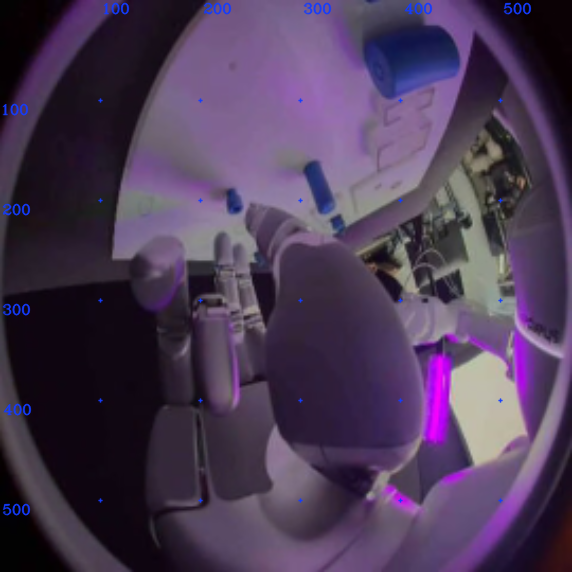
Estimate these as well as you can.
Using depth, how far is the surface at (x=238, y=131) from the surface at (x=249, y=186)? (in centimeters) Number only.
4.9
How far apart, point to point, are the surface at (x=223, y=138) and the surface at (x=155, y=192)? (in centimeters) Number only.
6.0
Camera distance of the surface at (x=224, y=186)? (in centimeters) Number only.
11.7
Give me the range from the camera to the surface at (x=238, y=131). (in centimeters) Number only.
8.2
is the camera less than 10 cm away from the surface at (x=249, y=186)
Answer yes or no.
No.
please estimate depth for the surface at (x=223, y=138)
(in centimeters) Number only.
8.1
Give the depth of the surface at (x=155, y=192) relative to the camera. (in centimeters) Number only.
8.9
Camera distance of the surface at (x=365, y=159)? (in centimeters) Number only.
14.8
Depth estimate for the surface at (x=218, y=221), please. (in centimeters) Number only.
15.9
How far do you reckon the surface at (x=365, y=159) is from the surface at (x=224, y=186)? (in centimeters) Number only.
15.5
